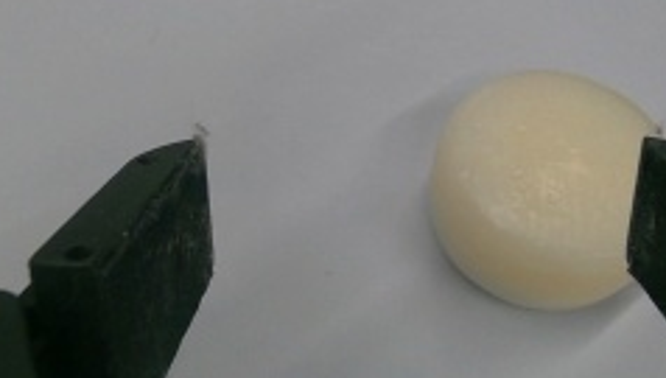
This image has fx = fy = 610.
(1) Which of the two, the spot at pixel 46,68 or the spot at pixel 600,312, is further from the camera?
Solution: spot at pixel 46,68
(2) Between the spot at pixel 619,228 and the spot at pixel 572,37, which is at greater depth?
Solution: spot at pixel 572,37
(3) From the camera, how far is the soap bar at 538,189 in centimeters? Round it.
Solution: 15
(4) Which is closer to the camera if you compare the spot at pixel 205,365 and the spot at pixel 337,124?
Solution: spot at pixel 205,365
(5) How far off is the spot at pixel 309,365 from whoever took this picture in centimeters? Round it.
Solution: 17
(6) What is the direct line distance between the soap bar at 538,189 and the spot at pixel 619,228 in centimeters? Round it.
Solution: 2
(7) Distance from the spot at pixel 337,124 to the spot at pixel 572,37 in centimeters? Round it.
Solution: 10
